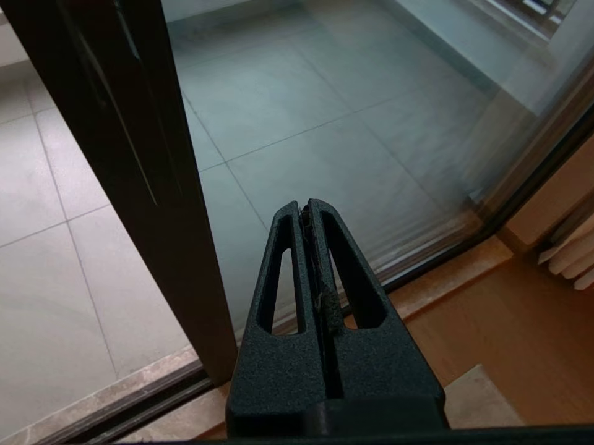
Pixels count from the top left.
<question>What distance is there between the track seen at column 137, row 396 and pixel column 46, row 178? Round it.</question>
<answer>93 cm</answer>
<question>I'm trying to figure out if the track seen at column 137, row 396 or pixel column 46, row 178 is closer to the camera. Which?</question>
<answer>the track seen at column 137, row 396</answer>
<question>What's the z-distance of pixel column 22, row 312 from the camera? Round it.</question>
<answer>119 cm</answer>
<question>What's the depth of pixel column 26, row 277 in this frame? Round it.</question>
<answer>124 cm</answer>
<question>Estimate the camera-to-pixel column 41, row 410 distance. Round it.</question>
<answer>108 cm</answer>
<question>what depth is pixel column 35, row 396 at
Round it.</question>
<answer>109 cm</answer>
